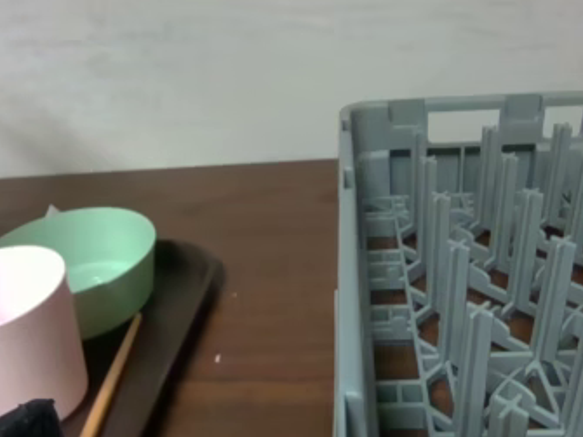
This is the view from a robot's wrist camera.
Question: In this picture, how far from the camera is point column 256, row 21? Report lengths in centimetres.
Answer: It's 56 cm away.

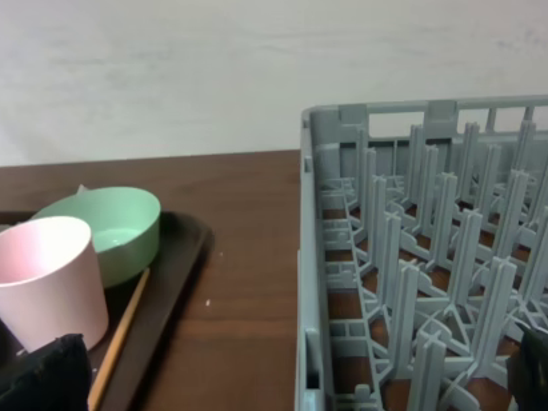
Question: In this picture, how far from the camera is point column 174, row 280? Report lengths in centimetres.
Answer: It's 38 cm away.

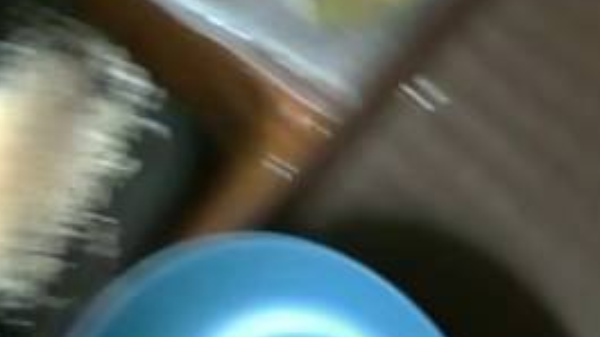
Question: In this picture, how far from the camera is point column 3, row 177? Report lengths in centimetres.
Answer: It's 43 cm away.

